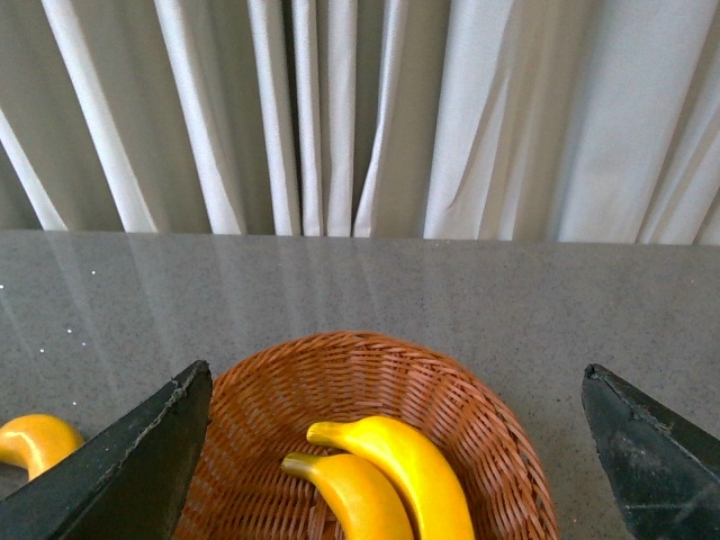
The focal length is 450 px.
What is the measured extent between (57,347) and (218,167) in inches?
11.21

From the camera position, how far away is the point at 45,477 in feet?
0.21

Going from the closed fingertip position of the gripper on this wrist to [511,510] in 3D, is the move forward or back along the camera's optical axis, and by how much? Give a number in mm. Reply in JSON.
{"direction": "forward", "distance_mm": 163}

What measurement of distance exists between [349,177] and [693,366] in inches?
16.72

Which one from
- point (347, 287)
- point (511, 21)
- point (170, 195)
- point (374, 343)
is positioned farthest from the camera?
point (170, 195)

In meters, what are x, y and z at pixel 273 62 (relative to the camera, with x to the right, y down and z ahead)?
(-0.098, -0.241, 0.505)

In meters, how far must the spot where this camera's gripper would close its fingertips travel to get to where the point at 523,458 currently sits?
0.22

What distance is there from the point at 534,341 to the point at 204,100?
47.0 cm

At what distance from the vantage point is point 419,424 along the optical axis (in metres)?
0.35

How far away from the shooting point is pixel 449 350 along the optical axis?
44.5cm

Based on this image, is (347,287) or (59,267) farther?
(59,267)

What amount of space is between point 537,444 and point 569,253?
327 millimetres

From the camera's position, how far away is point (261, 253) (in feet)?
1.99

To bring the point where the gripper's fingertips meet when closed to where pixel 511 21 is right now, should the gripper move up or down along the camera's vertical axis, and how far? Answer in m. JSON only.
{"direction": "up", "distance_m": 0.279}

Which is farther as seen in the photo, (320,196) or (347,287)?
(320,196)

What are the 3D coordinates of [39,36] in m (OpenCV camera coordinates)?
(-0.401, -0.299, 0.556)

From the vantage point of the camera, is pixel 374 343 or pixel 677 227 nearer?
pixel 374 343

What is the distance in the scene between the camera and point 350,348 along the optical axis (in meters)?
0.36

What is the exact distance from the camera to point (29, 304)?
0.52m

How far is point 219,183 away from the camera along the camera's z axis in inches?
23.91

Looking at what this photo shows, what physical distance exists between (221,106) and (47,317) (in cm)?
32.1

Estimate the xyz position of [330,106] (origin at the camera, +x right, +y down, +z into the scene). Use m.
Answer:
(-0.035, -0.199, 0.527)

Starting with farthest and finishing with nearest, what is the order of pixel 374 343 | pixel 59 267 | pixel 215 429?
pixel 59 267, pixel 374 343, pixel 215 429

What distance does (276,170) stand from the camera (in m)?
0.58

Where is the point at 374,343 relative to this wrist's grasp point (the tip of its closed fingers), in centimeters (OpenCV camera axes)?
(0.3, 3.2, 25.6)

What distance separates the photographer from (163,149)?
62.8 centimetres

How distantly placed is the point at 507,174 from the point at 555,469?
0.37 meters
